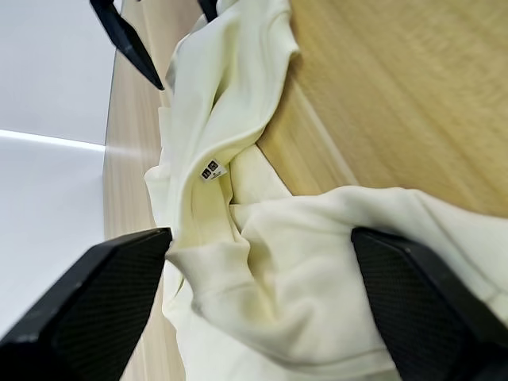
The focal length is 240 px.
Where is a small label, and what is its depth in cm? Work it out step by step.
Location: (214, 170)
Edge pixels: (204, 180), (221, 164)
Apparent size = sqrt((221 - 204)**2 + (180 - 164)**2) = 23 px
Physical size ~ 1.4 cm
Depth = focal length * physical size / apparent size = 240 * 1.4 / 23 = 14.6 cm
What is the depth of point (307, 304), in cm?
9.2
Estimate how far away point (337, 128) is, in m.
0.10
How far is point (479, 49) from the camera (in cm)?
6.8
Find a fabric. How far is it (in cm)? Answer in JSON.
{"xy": [271, 298], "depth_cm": 10.0}
